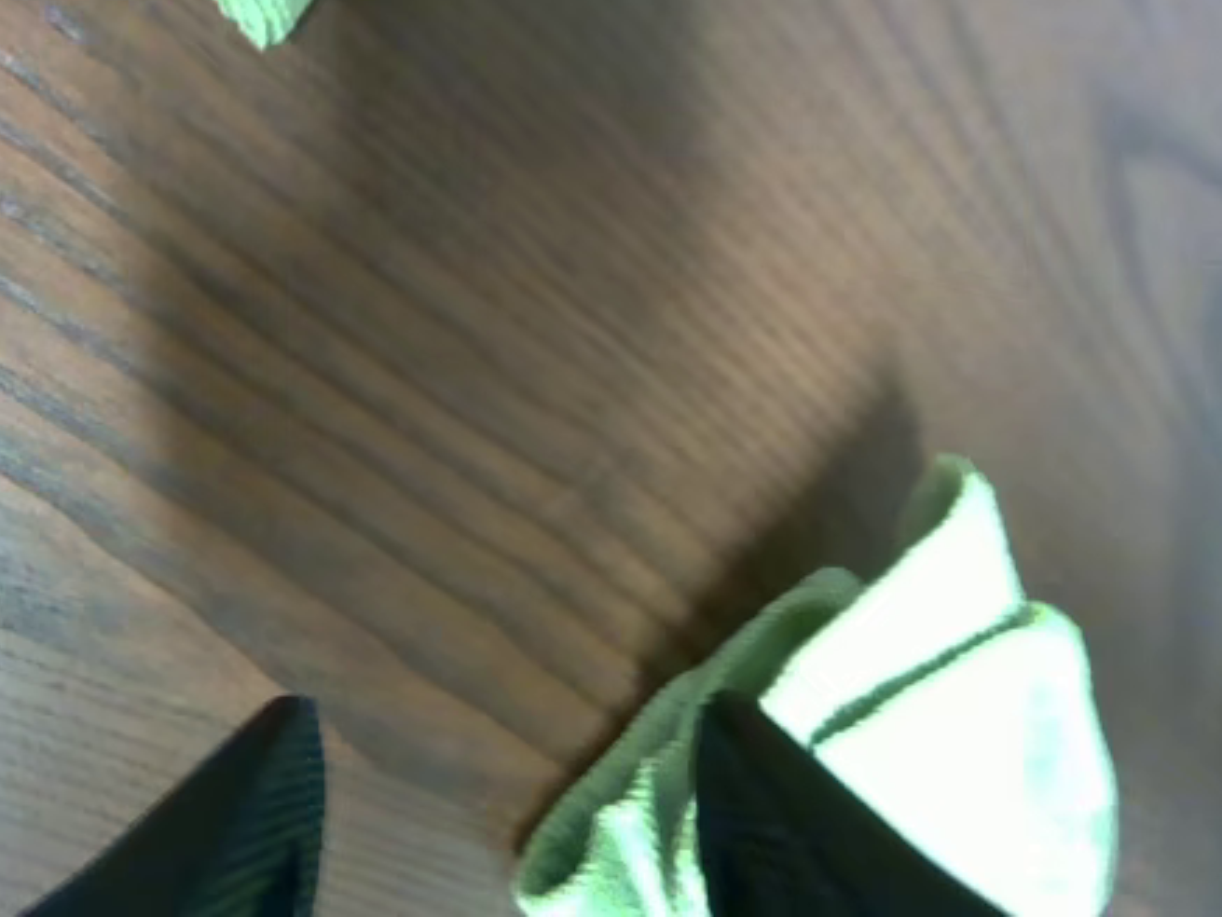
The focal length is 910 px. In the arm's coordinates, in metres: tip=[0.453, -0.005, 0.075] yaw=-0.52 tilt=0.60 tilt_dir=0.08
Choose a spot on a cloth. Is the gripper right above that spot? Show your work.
Cloth: at (918, 675)
Spot straight below the gripper: (267, 546)
Error right in the picture ~ 0.127 m
Error up in the picture ~ -0.034 m
Picture right, in the arm's axes = (cos(yaw), sin(yaw)) = (cos(-0.52), sin(-0.52)) = (0.868, -0.497)
Picture up, in the arm's axes = (-sin(yaw), cos(yaw)) = (0.497, 0.868)
Move = error right * picture right + error up * picture up = 0.127 * (0.868, -0.497) + (-0.034) * (0.497, 0.868) = (0.093, -0.093) m
New position = tip + move = (0.453, -0.005) + (0.093, -0.093) = (0.546, -0.098) m
Length of the move = sqrt(0.093**2 + (-0.093)**2) = 0.132 m
Lined up (within 0.02 m)? 0.132 >= 0.02, so no
